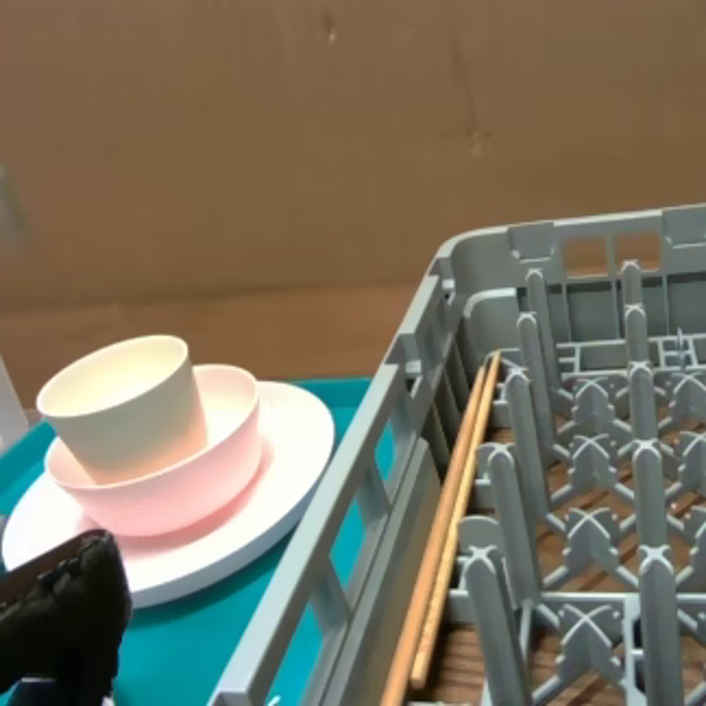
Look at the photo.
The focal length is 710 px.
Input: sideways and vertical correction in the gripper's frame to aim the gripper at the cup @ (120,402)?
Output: 6.7 in to the left, then 4.6 in down
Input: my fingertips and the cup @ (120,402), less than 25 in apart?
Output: Yes
